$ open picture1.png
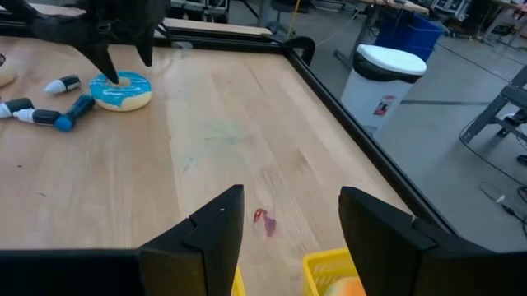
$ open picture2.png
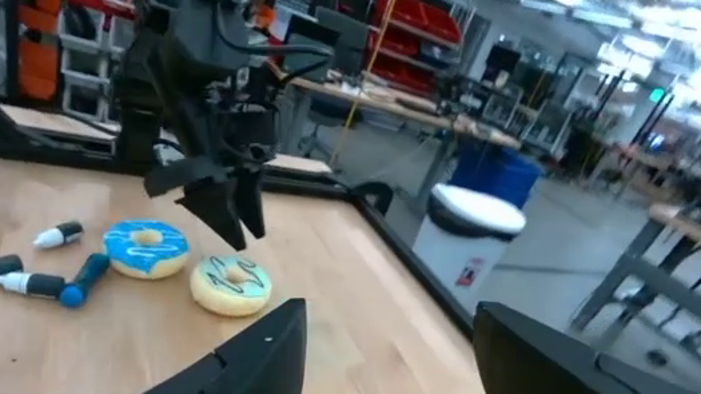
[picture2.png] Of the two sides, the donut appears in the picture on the left.
